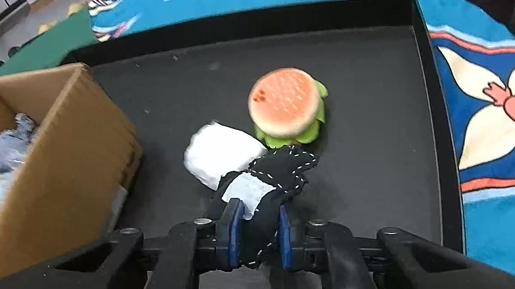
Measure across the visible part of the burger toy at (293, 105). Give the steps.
Actual size ≈ 4.9 cm
Opposite edges: (249, 112), (323, 101)
Size in pixels = √((323 - 249)² + (112 - 101)²) = 75 px
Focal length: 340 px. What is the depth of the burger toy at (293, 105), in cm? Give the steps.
Distance = focal length × actual size / size in pixels = 340 × 4.9 / 75 = 22.2 cm
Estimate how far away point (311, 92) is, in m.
0.218
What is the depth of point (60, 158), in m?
0.178
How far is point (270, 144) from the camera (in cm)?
21.9
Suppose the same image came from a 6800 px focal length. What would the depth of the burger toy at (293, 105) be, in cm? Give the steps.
Distance = focal length × actual size / size in pixels = 6800 × 4.9 / 75 = 444.3 cm
